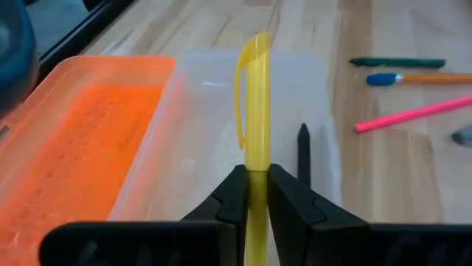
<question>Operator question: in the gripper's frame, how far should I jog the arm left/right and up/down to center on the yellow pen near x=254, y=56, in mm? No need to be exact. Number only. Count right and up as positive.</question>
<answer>-3, 52</answer>
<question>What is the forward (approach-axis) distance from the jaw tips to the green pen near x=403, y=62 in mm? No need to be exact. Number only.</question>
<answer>159</answer>
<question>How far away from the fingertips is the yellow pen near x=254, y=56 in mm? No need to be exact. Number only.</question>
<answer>54</answer>
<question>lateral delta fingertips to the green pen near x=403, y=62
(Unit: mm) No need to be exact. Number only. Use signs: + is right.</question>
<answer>161</answer>
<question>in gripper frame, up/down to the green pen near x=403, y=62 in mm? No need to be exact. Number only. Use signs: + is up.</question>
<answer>43</answer>
